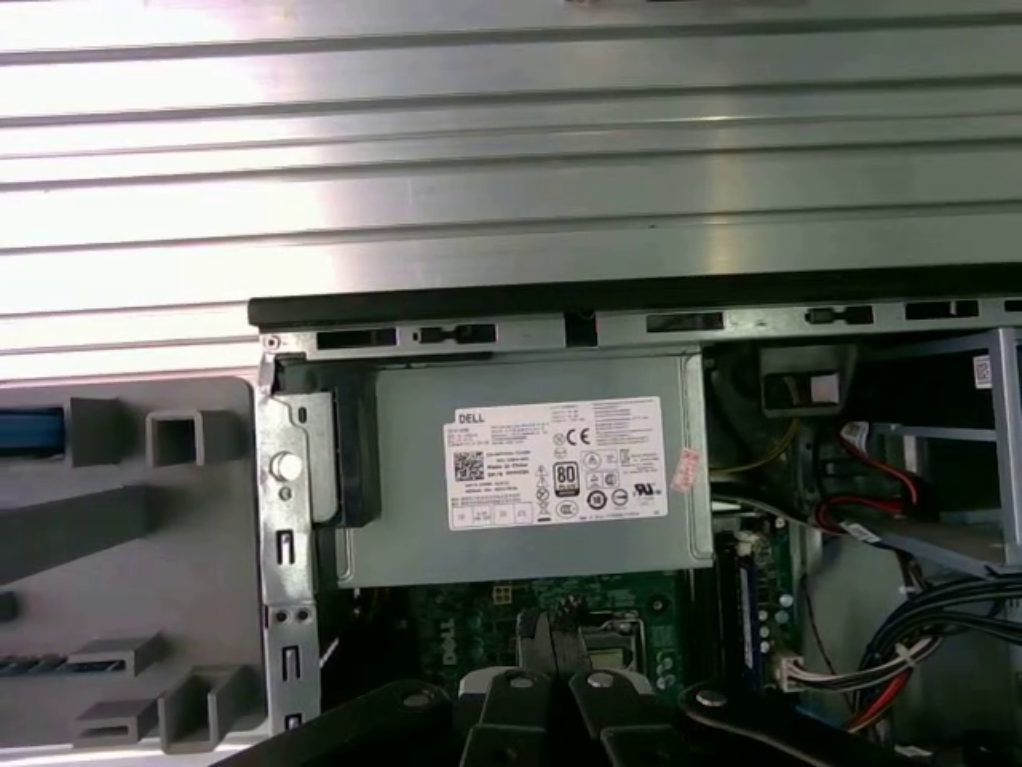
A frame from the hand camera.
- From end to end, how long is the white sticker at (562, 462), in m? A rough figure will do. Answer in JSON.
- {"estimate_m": 0.08}
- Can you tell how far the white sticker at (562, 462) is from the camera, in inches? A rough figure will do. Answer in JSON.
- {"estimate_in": 9}
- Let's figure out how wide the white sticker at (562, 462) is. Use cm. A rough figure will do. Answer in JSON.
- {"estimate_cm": 4}
